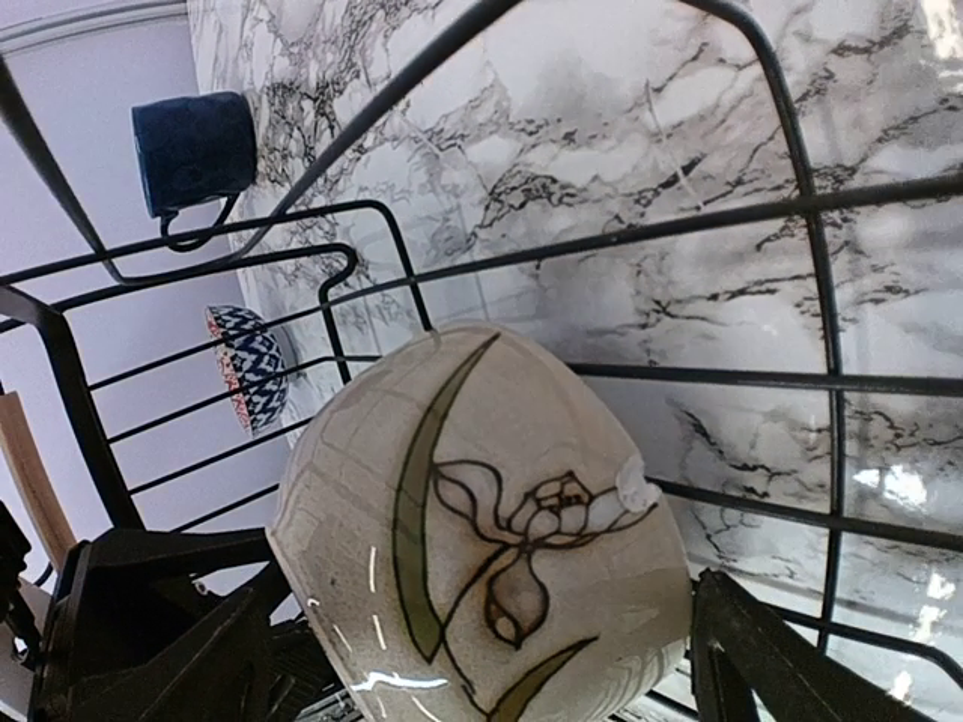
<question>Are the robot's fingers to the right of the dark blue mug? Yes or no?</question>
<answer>Yes</answer>
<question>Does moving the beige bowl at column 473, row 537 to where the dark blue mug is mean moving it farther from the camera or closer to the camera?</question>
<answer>farther</answer>
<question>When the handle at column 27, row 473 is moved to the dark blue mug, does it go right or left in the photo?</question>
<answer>right</answer>
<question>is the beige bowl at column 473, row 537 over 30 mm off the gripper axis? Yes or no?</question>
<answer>No</answer>
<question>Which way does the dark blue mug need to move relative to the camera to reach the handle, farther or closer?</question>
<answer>closer</answer>
